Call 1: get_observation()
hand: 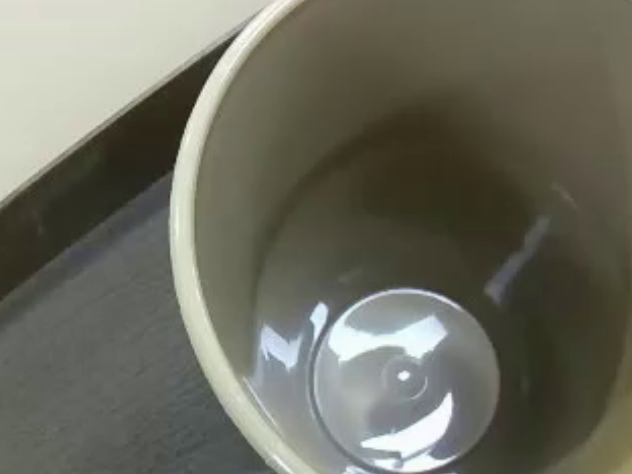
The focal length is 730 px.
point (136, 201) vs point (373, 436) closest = point (373, 436)
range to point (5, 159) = 0.26 m
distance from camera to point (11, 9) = 0.29 m
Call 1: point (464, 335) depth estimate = 0.21 m
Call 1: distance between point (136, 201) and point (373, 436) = 0.12 m
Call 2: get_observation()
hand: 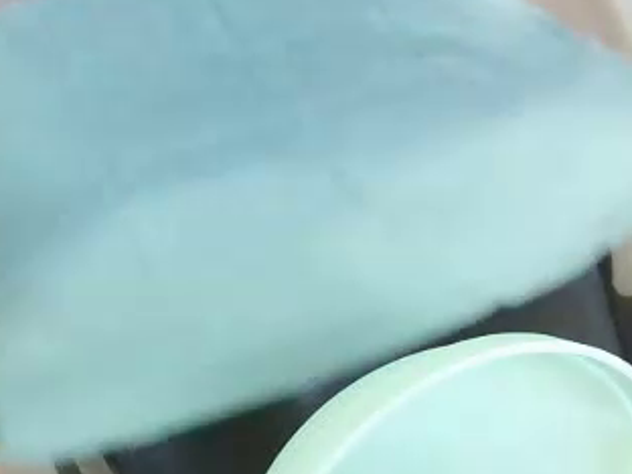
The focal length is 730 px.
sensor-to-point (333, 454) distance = 0.12 m
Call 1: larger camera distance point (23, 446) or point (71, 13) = point (71, 13)
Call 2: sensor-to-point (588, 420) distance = 0.16 m
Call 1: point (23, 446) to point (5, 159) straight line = 0.11 m
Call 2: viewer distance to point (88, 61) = 0.41 m
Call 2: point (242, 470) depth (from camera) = 0.40 m
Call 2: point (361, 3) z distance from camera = 0.44 m
